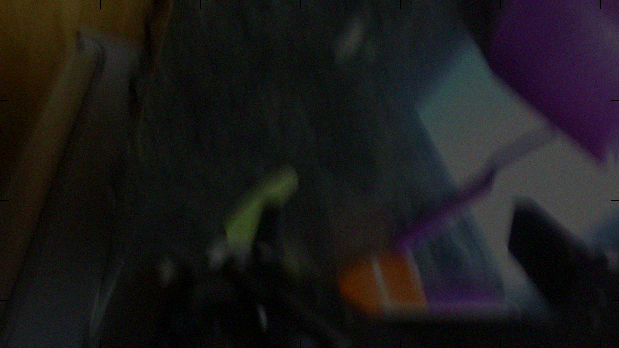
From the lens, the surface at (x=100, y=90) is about 100.3 centimetres away.
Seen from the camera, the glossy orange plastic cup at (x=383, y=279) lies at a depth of 35.8 centimetres.
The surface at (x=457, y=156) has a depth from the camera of 29.0 centimetres.
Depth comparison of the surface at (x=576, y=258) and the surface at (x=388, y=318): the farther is the surface at (x=576, y=258).
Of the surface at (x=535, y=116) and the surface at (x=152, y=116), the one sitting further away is the surface at (x=535, y=116).
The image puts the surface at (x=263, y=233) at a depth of 13.1 centimetres.
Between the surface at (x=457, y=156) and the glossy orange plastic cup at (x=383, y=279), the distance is 12.9 centimetres.
